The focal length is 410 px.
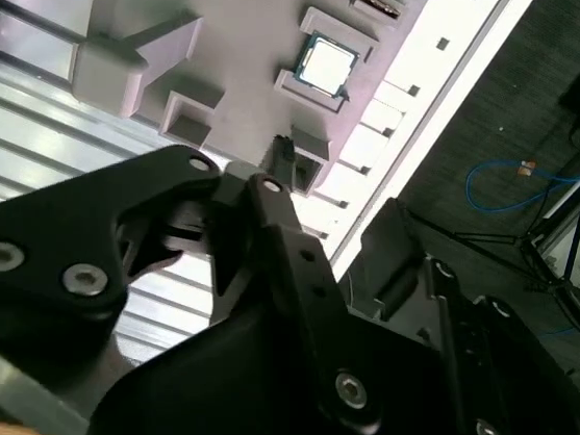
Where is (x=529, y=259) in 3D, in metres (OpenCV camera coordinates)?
(0.724, 0.127, 1.210)

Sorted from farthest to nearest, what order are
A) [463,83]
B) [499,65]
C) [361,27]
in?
[499,65]
[463,83]
[361,27]

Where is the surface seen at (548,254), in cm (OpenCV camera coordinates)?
(82.1, 11.8, 126.9)

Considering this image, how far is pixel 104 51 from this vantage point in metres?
0.186

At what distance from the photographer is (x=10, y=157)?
383mm

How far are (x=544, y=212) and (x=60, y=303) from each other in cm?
152.6

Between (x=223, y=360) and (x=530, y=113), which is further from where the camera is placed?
(x=530, y=113)

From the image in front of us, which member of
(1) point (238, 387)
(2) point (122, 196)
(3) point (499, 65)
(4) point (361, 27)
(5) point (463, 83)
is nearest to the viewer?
(1) point (238, 387)

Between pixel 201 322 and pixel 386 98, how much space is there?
0.323m

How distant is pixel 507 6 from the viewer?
0.290m

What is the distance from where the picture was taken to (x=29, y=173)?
391 millimetres

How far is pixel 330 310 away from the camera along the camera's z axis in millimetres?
78

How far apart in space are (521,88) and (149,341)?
1.158 metres

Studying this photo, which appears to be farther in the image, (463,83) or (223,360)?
(463,83)

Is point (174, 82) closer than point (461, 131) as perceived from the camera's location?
Yes

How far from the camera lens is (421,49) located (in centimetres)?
31.1

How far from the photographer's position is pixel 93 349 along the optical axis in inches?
2.66

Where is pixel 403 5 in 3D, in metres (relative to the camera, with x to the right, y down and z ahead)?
(0.081, -0.152, 0.290)

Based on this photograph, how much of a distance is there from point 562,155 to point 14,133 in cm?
139.2

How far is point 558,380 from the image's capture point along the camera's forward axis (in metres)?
0.094

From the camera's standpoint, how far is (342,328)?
0.075 meters

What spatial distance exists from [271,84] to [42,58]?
18.5 centimetres

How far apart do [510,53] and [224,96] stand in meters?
1.051
